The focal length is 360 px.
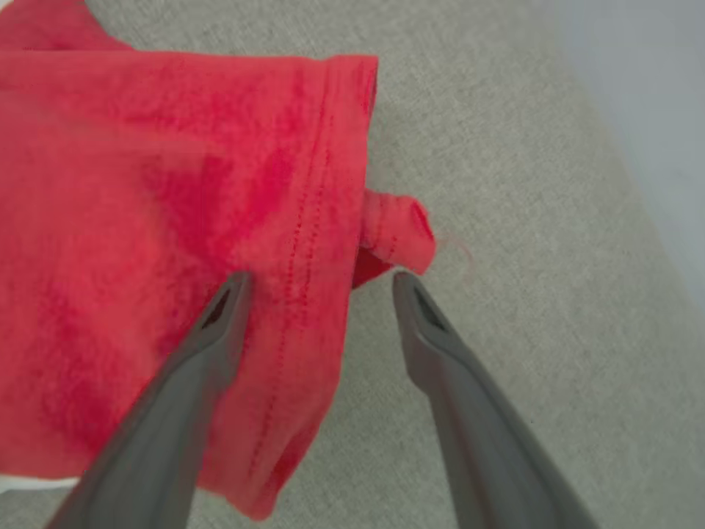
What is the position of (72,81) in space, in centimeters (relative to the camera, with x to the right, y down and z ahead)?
(-8.9, -5.9, 10.2)

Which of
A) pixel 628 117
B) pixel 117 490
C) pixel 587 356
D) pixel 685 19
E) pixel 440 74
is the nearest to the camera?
pixel 117 490

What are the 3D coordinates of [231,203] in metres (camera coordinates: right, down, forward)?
(-0.039, -0.020, 0.111)

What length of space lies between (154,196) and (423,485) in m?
0.161

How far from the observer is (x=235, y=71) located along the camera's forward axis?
0.116 metres

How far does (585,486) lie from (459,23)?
242 millimetres

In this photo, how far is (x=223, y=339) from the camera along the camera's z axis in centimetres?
8.0

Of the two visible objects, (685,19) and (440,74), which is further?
(685,19)

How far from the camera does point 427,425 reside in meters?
0.161

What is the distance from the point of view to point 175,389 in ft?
0.221

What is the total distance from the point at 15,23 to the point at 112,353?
0.379ft

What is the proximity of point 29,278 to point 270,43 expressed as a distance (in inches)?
4.74

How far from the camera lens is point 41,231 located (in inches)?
3.74

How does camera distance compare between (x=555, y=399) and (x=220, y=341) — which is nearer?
(x=220, y=341)

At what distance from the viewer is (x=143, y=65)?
110 mm

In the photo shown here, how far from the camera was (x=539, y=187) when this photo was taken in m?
0.185

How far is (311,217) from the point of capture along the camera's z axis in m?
0.105

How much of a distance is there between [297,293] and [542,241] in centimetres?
13.8

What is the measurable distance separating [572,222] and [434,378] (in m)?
0.154

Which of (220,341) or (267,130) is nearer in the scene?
(220,341)

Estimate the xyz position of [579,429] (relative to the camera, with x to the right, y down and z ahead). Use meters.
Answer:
(0.116, 0.084, 0.191)

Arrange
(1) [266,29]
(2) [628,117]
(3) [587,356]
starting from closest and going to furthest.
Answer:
(1) [266,29]
(3) [587,356]
(2) [628,117]

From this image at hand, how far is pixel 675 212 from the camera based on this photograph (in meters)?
0.373
